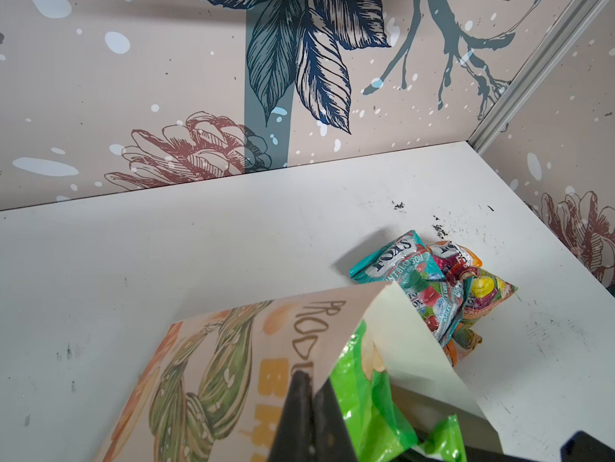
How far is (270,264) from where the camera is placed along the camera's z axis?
43.5 centimetres

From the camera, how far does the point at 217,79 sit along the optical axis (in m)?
0.40

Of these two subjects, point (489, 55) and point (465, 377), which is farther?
point (489, 55)

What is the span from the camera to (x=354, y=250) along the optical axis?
0.48 metres

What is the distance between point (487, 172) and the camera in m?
0.70

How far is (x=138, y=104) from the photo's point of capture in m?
0.38

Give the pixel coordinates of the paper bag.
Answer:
(213, 369)

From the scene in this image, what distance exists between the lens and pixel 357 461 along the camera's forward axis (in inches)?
2.45

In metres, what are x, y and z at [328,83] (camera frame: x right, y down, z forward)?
(0.037, -0.238, 0.479)

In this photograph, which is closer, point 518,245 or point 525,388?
point 525,388

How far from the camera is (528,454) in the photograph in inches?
14.36

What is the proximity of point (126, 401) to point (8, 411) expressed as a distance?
10.5 cm

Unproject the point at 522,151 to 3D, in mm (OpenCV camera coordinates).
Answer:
(540, -186, 697)

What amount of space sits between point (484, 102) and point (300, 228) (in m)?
0.57

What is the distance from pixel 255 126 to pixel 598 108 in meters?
0.68

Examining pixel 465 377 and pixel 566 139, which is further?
pixel 566 139

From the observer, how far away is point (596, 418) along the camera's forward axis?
410mm

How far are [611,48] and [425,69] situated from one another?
0.35m
